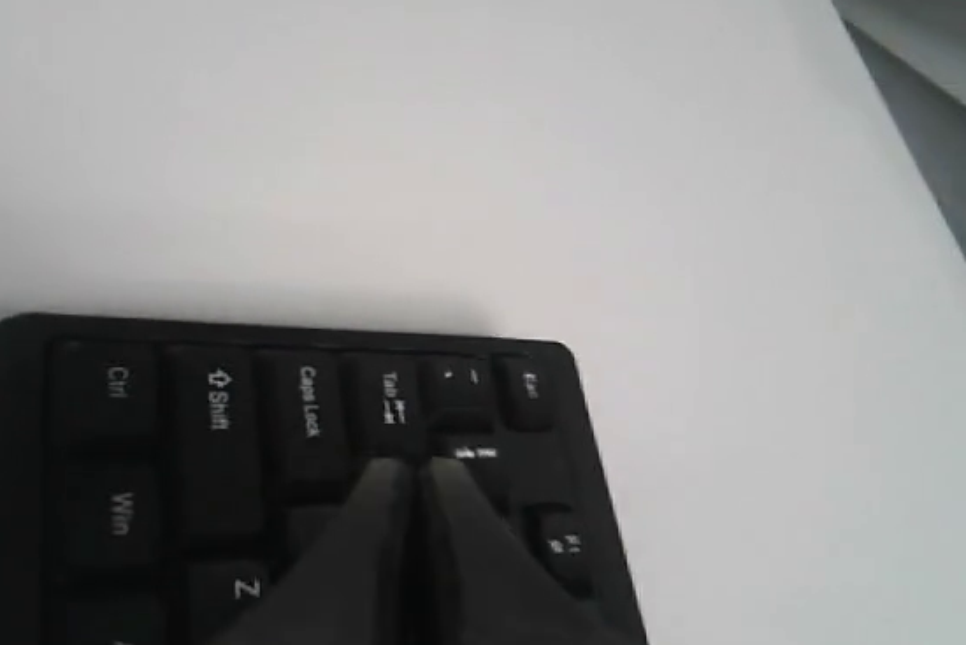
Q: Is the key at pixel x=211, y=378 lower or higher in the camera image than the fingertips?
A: higher
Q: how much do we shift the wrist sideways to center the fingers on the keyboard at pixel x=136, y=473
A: left: 0.049 meters
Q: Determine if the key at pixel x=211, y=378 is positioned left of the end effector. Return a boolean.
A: true
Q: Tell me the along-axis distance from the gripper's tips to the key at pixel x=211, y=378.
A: 0.055 meters
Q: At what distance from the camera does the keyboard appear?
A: 0.155 meters
